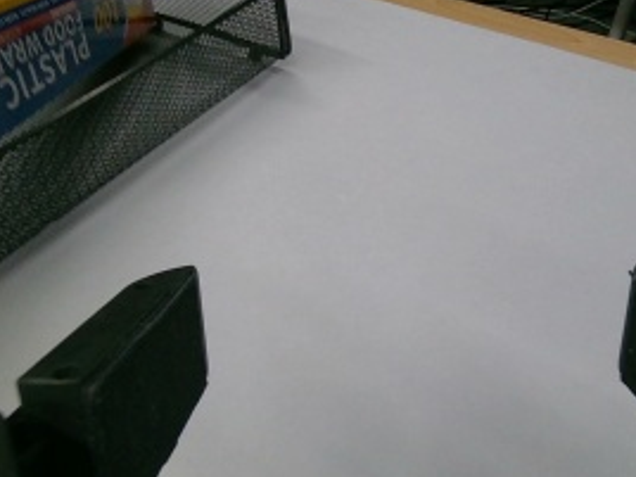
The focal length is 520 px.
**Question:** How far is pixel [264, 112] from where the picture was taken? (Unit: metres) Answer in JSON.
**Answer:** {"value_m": 0.348}

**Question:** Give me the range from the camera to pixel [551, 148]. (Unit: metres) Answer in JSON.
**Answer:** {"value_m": 0.298}

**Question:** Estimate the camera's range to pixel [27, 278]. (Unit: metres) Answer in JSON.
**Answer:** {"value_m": 0.271}

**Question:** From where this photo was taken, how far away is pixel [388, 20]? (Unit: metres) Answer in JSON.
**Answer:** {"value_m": 0.417}

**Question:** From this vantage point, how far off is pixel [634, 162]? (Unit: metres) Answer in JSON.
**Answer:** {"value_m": 0.283}

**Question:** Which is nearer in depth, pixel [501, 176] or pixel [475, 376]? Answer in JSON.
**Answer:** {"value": "pixel [475, 376]"}

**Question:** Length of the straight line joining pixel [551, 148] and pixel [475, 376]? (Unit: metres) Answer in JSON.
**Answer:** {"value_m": 0.160}

